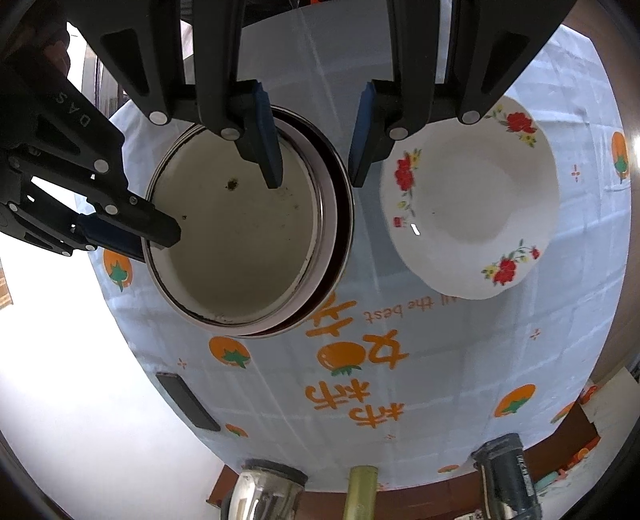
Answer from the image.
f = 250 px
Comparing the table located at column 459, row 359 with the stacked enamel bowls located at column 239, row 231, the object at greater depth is the table.
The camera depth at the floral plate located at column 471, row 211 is 18.9 cm.
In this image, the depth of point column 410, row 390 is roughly 26.9 cm.
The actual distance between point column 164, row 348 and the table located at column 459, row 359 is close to 44.0 cm.
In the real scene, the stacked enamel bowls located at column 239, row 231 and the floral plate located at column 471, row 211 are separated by 19.4 cm, point to point.
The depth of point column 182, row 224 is 14.0 cm.
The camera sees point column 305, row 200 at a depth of 14.4 cm.
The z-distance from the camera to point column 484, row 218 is 18.7 cm.
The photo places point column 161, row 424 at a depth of 115.0 cm.
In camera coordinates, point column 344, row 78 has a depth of 18.8 cm.
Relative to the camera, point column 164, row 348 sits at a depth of 32.3 cm.
